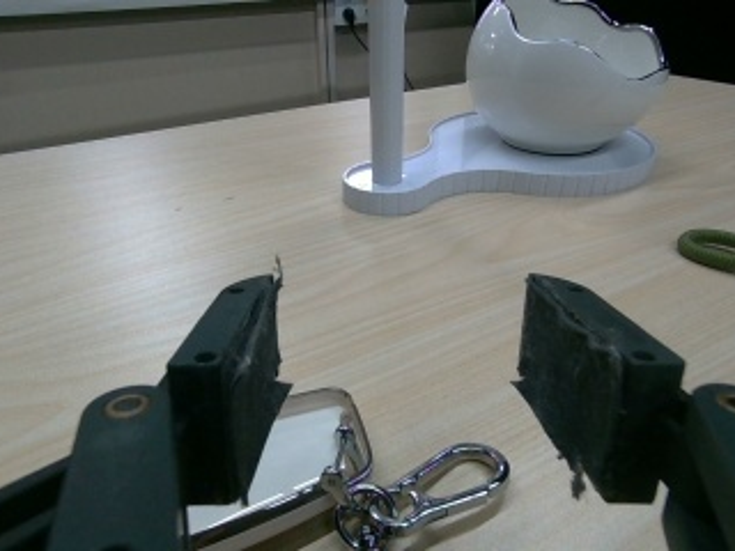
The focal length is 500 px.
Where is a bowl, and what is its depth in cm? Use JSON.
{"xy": [566, 70], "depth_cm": 30.1}
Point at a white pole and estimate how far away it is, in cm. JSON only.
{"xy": [389, 148], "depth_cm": 30.6}
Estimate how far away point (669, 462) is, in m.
0.071
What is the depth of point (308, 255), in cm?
26.8
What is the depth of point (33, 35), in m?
1.301
